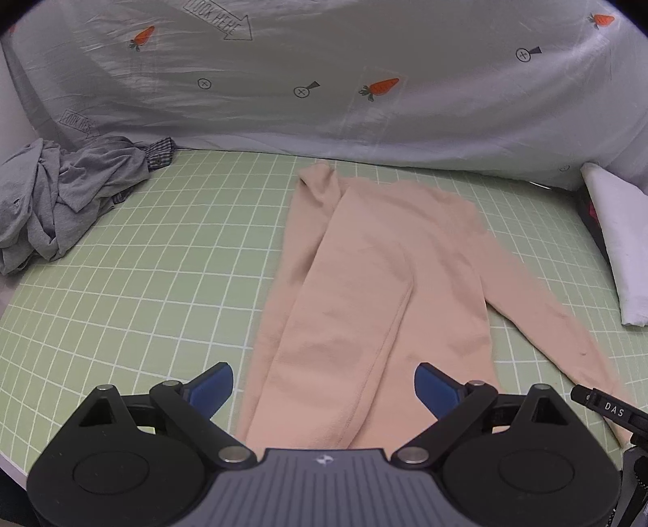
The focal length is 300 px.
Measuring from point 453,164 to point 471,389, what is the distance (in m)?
0.53

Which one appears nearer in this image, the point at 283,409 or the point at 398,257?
the point at 283,409

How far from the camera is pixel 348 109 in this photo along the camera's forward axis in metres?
0.47

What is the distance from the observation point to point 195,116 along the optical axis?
0.50 meters

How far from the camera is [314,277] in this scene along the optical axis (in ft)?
1.07

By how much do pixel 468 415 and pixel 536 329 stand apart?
1.118 feet

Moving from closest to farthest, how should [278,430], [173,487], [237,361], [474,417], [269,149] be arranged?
1. [173,487]
2. [474,417]
3. [278,430]
4. [237,361]
5. [269,149]

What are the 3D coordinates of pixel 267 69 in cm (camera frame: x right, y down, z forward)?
(-9.9, -39.4, 41.1)

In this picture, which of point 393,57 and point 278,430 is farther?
point 393,57

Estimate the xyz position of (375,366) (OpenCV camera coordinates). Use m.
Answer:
(0.050, 0.069, 0.287)

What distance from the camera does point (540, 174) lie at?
484 mm

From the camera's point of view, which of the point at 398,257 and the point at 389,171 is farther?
the point at 389,171

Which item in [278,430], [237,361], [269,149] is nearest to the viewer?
[278,430]

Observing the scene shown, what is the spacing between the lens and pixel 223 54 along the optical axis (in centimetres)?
38.1

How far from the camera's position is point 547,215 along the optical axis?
1.591 feet

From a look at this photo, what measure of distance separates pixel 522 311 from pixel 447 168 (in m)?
0.32

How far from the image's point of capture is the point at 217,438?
0.07m

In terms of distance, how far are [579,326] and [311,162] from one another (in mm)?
534

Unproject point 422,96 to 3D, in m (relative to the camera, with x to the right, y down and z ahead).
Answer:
(0.170, -0.344, 0.420)

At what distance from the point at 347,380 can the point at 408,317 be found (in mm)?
103

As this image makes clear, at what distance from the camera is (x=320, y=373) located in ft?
0.90

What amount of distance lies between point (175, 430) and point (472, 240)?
45.2 centimetres

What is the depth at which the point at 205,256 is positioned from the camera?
1.236 feet
